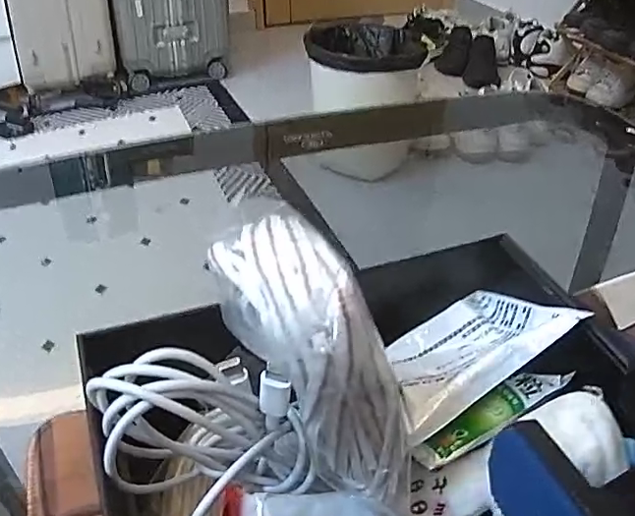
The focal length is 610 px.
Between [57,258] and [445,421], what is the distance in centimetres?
27.5

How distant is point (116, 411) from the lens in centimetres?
14.8

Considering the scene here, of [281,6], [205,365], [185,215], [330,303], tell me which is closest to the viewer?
[330,303]

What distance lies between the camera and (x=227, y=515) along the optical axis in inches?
6.60

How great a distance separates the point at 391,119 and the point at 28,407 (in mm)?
391

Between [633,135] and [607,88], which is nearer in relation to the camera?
[633,135]

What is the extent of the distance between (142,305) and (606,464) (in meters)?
0.254

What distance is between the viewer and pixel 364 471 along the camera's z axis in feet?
0.501

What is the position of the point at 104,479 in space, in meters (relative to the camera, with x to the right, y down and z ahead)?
(-0.055, 0.059, 0.145)

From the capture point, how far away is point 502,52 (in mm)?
1851

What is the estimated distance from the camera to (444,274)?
0.241m

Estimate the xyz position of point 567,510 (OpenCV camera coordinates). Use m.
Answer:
(0.041, 0.040, 0.085)

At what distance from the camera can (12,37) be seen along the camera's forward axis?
1.467 m

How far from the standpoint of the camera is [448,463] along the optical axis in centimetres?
18.7

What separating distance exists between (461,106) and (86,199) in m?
0.354

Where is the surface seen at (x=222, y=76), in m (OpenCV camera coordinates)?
(-0.281, -0.554, 1.764)

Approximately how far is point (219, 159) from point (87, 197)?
0.109 metres

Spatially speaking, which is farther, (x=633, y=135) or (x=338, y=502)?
(x=633, y=135)

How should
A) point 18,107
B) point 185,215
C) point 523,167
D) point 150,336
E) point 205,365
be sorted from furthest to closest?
1. point 18,107
2. point 523,167
3. point 185,215
4. point 150,336
5. point 205,365

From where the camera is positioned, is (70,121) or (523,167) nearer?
(523,167)

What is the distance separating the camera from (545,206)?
441 millimetres

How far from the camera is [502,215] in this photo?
433mm

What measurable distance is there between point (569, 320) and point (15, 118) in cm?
165.5
